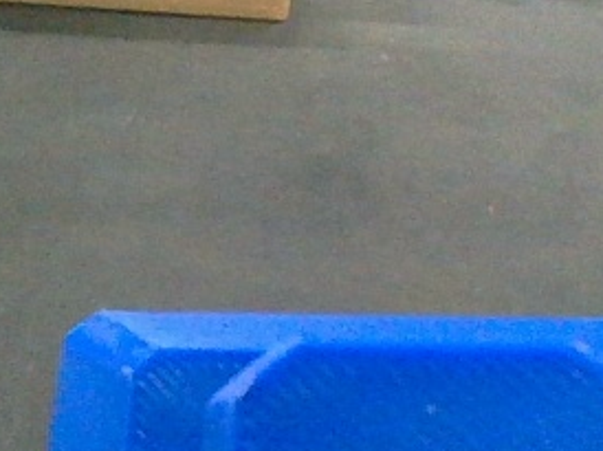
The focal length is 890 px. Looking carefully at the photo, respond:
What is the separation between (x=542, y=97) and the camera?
989mm

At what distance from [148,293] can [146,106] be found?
353 millimetres

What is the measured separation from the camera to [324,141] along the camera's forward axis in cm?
82.2

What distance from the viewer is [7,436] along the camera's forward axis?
0.429m

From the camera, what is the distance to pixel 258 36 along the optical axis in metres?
1.120

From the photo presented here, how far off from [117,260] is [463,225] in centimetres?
26.1

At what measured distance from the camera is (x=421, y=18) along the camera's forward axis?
1266mm

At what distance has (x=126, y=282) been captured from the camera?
568mm

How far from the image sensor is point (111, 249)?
607 millimetres

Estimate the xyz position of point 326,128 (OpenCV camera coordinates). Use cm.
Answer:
(2.2, -9.0, 85.3)

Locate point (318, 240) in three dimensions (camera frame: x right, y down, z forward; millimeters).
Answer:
(11, 12, 641)

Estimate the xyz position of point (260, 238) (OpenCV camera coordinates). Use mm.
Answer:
(-30, 10, 637)

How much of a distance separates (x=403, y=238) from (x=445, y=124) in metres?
0.261

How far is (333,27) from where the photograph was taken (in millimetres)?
1192

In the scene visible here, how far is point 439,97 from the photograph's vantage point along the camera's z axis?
0.962 metres

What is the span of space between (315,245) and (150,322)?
55.6 centimetres

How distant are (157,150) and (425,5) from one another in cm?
69.3

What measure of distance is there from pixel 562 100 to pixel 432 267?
444mm
